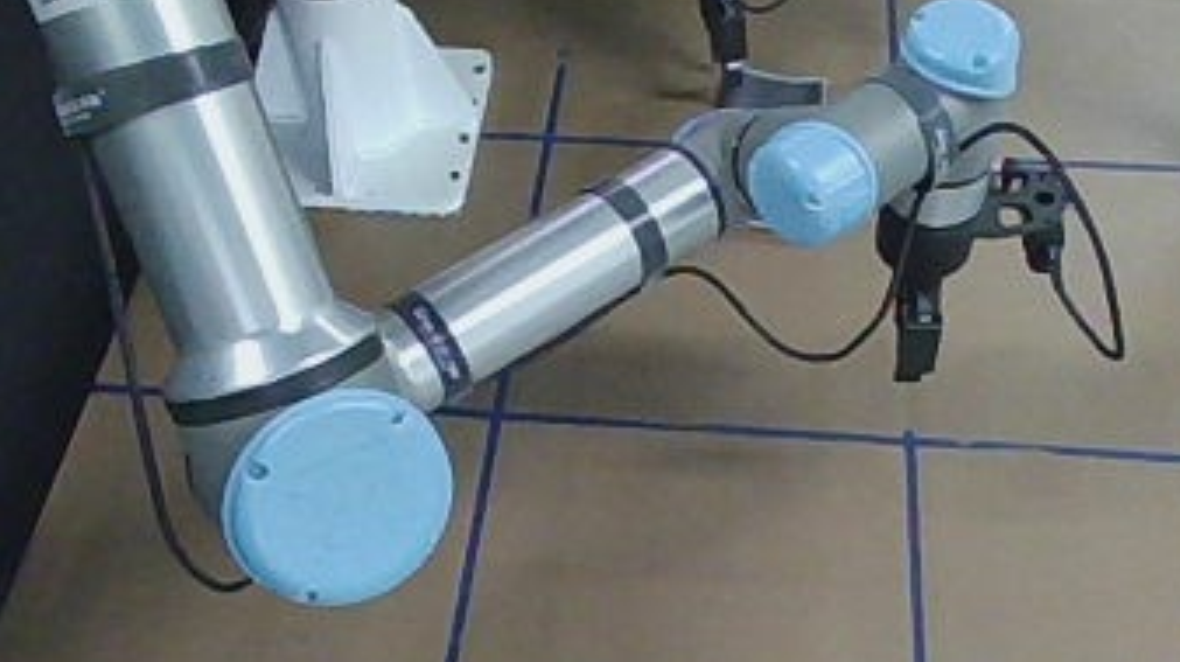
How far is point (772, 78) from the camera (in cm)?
151.4
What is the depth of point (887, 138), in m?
0.81
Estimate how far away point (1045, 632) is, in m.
1.12
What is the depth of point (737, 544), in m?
1.17
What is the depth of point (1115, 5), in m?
1.62
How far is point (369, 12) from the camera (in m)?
1.30
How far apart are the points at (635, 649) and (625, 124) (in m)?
0.68
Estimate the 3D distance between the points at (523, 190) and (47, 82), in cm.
49.1
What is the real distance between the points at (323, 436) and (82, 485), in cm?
68.4
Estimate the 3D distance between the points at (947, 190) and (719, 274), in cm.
45.9
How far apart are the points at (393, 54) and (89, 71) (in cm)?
80.6
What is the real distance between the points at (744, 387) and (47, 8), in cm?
78.0
